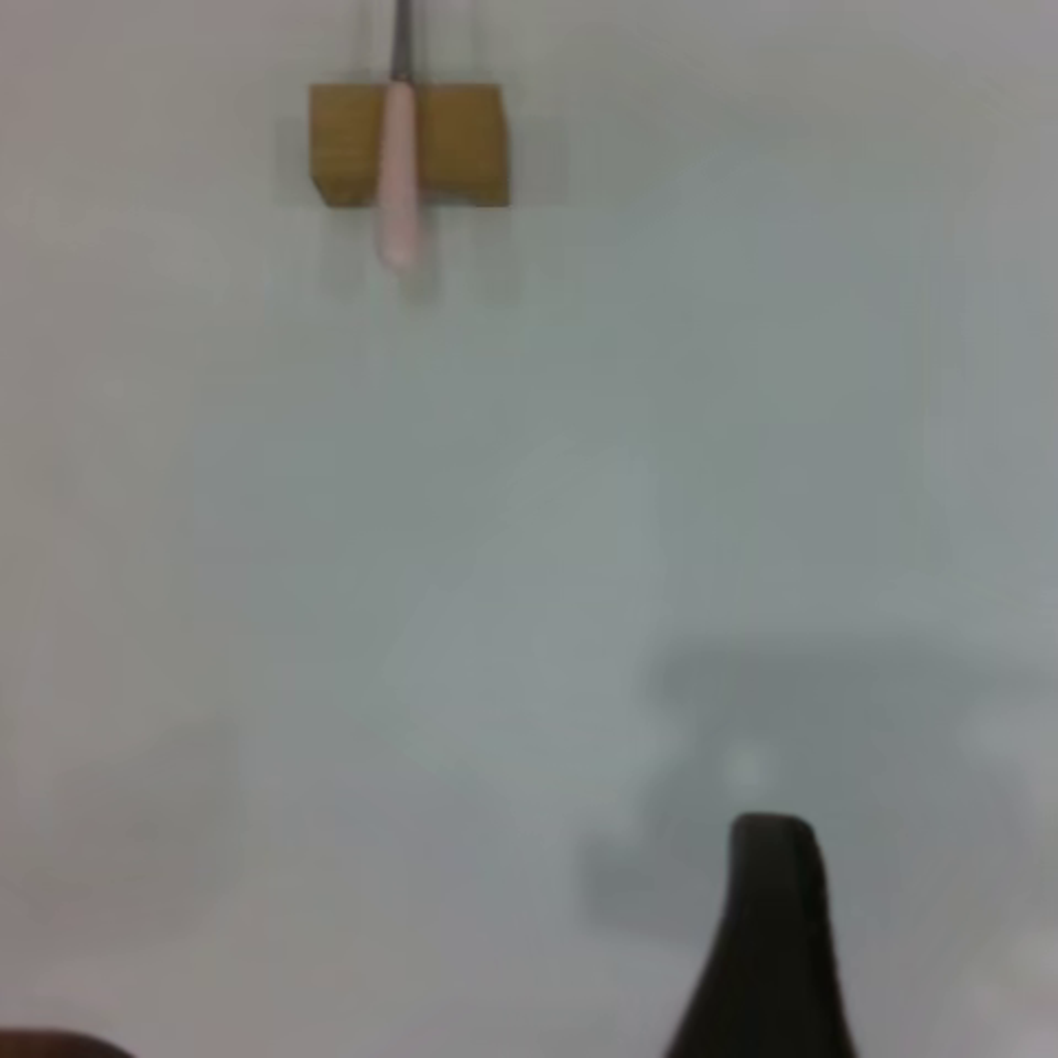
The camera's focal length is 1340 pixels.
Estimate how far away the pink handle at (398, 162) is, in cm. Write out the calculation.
Real size ≈ 6.0 cm
Endpoints: (398, 82), (398, 267)
Size in the image = 267 - 82 = 185 px
Depth = focal length · real size / size in the image = 1340 · 6.0 / 185 = 43.5 cm
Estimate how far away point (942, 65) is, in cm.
47.9
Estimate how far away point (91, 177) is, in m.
0.463
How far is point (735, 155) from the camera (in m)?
0.471
